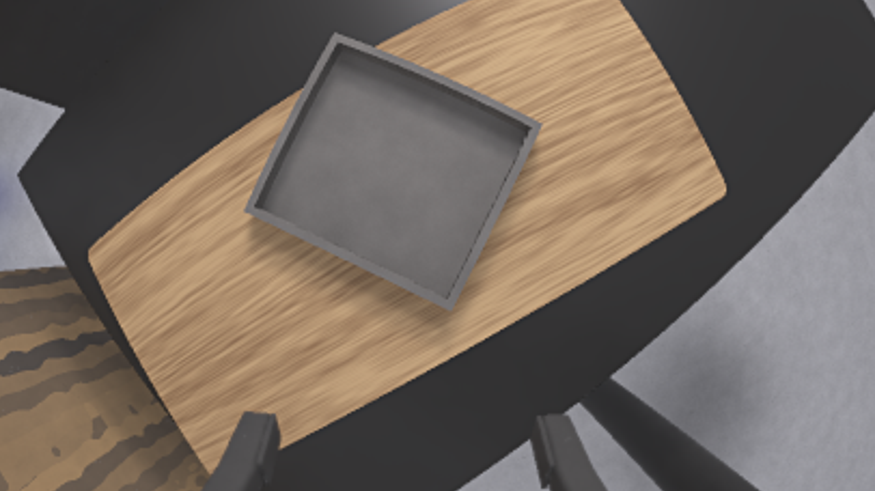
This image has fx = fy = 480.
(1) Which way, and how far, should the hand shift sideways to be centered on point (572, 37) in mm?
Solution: right: 148
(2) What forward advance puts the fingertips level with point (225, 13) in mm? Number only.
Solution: 379
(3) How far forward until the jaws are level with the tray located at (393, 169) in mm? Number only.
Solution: 298
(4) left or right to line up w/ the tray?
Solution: left
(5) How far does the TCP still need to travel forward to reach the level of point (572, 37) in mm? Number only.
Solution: 352
